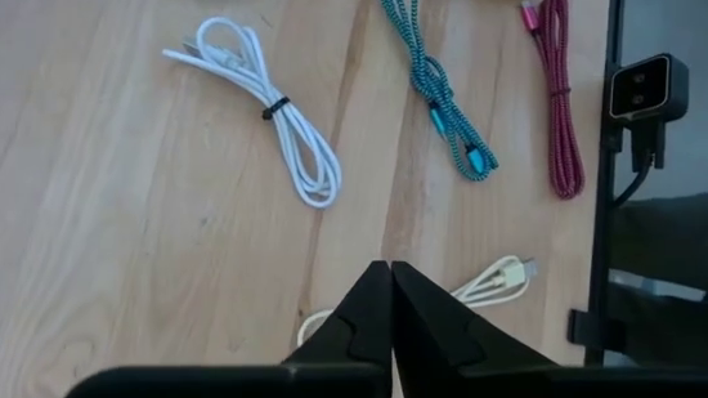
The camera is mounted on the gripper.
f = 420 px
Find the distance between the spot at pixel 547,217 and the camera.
324 millimetres

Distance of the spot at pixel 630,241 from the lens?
352 millimetres

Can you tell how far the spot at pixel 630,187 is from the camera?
350 millimetres

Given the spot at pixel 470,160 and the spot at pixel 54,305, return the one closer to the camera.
The spot at pixel 54,305

